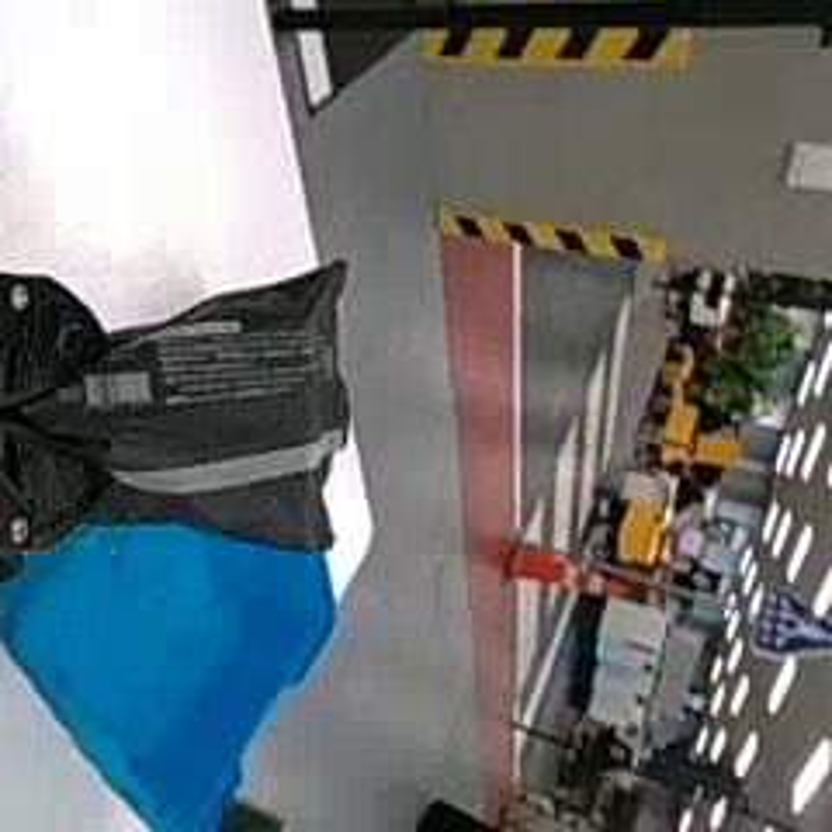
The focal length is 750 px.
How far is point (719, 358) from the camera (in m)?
9.16
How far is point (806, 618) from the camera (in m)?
4.23
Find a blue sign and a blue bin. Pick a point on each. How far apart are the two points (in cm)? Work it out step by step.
Blue sign: pixel (792, 632), depth ≈ 419.5 cm
Blue bin: pixel (164, 622), depth ≈ 58.5 cm
Offset across the image ≈ 285.7 cm
Depth offset = 419.5 − 58.5 = 361.0 cm
Distance = √(offset across the image² + depth offset²) = √(285.7² + 361.0²) = 460.4 cm
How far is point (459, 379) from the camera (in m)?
3.45
